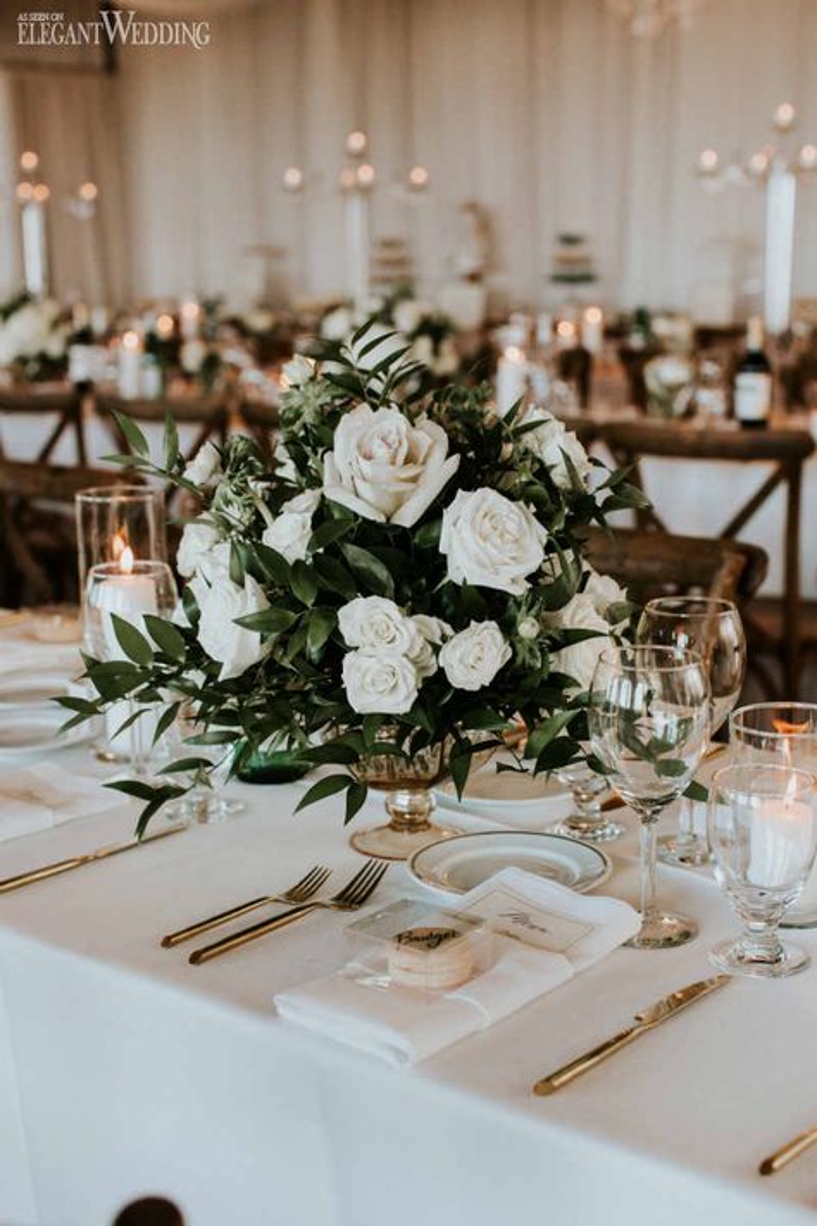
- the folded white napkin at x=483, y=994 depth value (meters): 1.50
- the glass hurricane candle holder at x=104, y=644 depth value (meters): 2.00
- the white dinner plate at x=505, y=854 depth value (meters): 1.75
